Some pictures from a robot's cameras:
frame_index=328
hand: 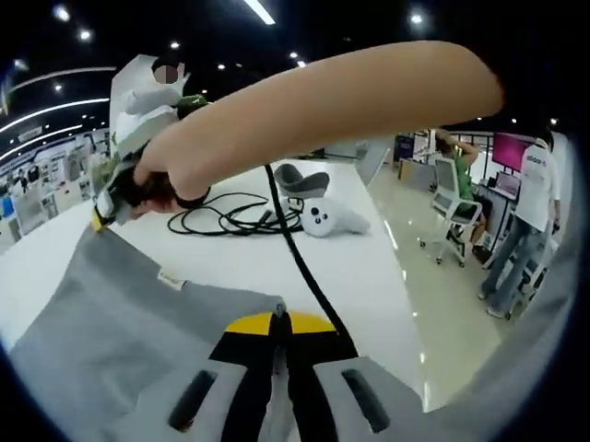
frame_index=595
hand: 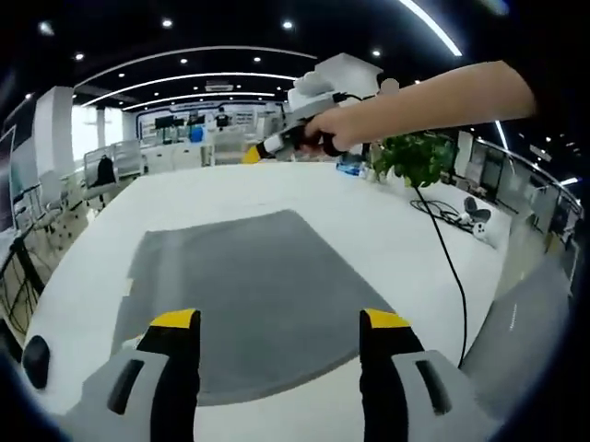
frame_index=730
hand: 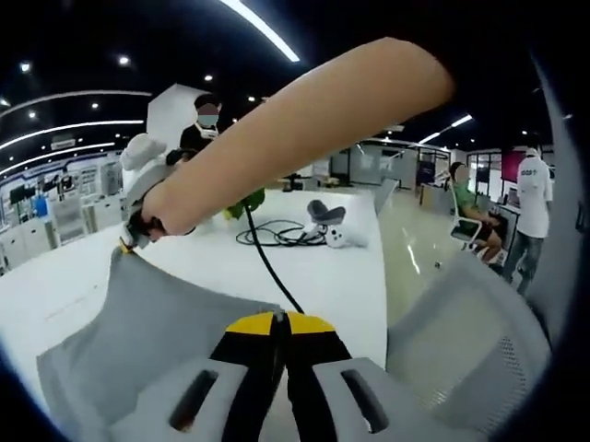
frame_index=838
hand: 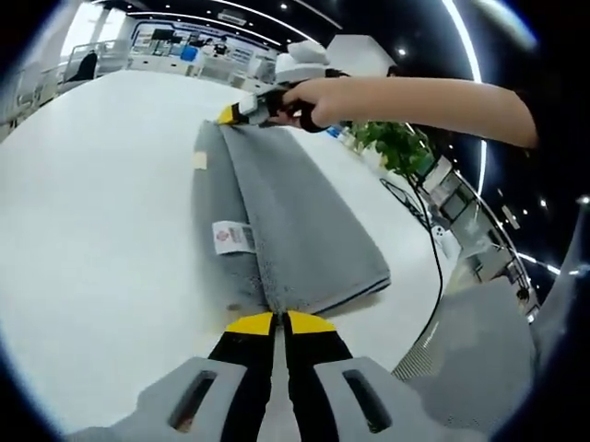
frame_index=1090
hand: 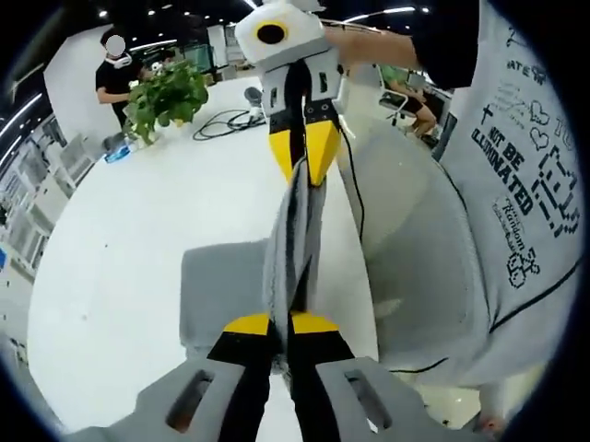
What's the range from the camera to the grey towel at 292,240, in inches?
5.0 inches
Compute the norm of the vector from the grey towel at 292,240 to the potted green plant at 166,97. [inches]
27.5 inches
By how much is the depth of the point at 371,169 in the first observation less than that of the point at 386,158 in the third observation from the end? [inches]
178.5 inches
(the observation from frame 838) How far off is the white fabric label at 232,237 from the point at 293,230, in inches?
2.1 inches
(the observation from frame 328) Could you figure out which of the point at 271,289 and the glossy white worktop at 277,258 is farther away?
the glossy white worktop at 277,258
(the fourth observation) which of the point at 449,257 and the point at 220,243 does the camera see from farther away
the point at 449,257
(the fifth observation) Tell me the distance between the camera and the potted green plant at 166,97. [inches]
18.3 inches
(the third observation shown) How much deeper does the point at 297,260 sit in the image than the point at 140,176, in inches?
13.1 inches
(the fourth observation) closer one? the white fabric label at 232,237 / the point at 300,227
the white fabric label at 232,237
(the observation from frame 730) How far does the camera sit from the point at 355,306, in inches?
12.6 inches
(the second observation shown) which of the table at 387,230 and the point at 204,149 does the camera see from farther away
the point at 204,149
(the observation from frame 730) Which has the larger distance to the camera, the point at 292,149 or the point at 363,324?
the point at 363,324
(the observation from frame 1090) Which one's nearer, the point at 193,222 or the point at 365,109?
the point at 193,222
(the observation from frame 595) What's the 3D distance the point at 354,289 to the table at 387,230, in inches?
9.8 inches
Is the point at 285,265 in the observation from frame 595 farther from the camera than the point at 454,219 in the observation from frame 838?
no
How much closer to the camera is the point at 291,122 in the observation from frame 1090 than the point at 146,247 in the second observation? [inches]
6.8 inches
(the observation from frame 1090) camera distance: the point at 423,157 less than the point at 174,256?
yes
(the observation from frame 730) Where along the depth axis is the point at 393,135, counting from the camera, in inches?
202.6 inches
